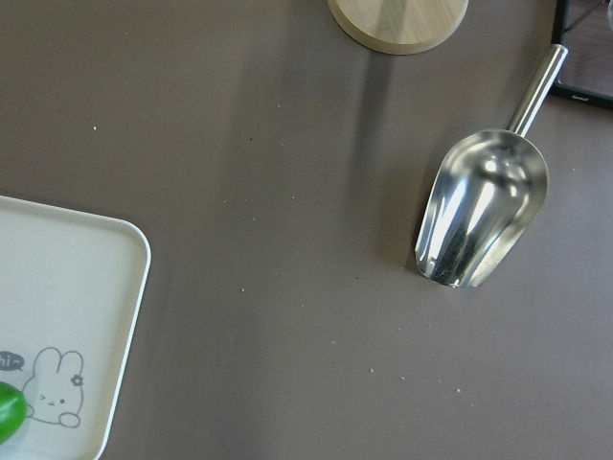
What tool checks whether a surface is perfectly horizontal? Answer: A spirit level
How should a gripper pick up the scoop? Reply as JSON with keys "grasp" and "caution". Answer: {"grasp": "close on the slim handle", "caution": "keep it level if it holds anything"}
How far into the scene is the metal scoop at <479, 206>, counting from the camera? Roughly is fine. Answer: 40 cm
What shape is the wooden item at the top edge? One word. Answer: Round
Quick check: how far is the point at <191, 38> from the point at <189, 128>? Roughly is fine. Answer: 9 cm
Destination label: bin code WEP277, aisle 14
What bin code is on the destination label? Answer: WEP277
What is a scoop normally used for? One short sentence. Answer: It is used to pick up and pour loose things such as grain, flour or ice.
